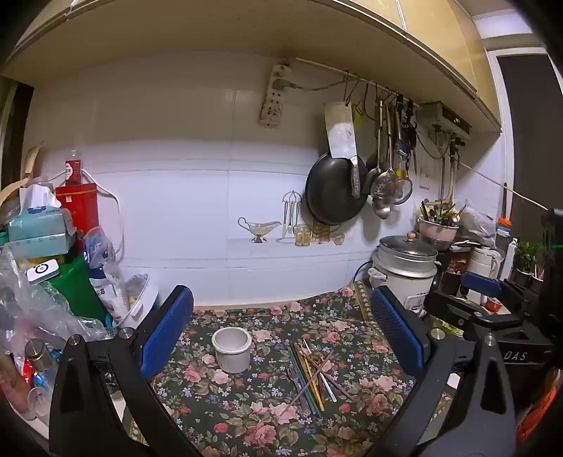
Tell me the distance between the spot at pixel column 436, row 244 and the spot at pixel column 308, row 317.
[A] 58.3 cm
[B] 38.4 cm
[A] 58.3 cm
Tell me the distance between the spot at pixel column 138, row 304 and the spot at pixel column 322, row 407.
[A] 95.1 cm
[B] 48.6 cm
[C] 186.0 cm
[B] 48.6 cm
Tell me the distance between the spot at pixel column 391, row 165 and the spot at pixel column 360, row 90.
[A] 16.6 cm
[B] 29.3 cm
[B] 29.3 cm
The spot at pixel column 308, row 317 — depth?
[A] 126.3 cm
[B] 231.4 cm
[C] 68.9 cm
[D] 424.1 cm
[C] 68.9 cm
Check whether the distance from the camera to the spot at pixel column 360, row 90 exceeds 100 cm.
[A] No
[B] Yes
[A] No
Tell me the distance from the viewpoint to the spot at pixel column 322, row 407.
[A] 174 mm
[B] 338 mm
[B] 338 mm
